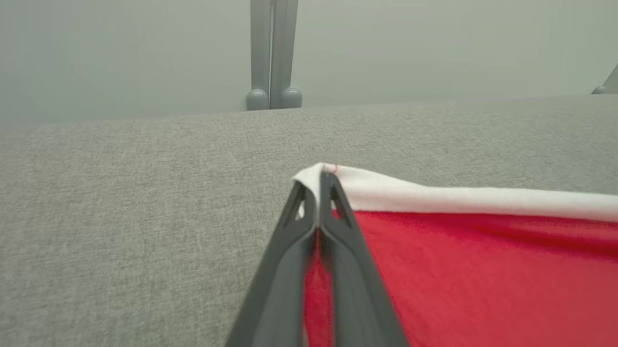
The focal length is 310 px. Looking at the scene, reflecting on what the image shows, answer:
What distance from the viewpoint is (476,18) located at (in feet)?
1.899

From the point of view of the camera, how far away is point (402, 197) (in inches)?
6.40

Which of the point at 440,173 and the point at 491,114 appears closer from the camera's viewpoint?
the point at 440,173

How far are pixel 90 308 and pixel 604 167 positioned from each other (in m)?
0.342

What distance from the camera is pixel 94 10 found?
15.68 inches

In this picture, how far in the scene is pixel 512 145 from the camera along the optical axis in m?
0.243

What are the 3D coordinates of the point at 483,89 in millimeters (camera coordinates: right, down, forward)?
(413, -200, 710)

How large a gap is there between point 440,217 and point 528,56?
2.442 ft

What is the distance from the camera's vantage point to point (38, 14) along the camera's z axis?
1.248ft

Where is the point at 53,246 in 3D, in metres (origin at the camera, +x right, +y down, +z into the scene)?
(-0.113, 0.033, 0.130)

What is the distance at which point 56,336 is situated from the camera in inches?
4.08

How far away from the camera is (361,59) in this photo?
22.30 inches

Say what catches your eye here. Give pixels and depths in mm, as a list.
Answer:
- grey upright post [279, 27]: 487 mm

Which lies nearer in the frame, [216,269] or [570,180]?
[216,269]

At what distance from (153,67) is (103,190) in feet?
1.258

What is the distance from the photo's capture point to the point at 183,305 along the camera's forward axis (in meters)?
0.117

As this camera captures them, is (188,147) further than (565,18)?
No

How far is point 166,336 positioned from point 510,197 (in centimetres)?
18.3
